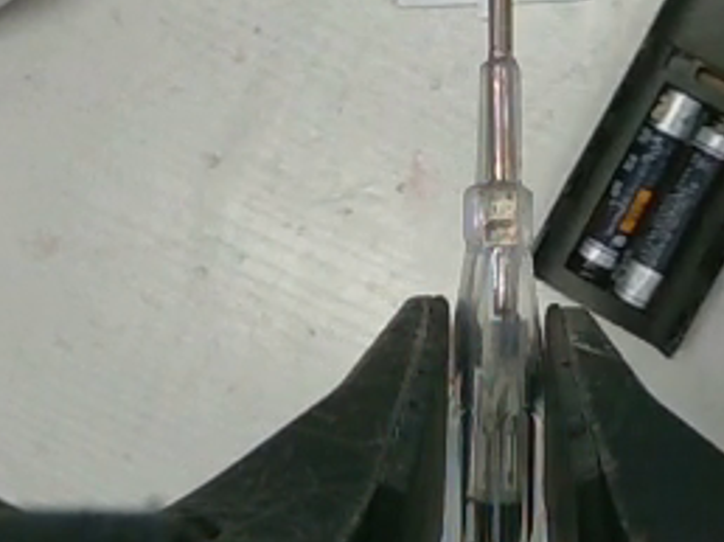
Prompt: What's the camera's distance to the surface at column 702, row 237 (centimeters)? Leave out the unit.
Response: 23.1

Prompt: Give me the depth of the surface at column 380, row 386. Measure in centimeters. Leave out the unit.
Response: 11.1

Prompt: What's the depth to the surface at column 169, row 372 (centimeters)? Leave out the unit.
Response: 29.0

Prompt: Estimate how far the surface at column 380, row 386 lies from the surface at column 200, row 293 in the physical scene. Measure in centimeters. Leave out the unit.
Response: 17.9

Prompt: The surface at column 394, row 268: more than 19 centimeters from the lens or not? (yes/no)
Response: yes

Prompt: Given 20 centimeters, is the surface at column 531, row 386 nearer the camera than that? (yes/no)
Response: yes

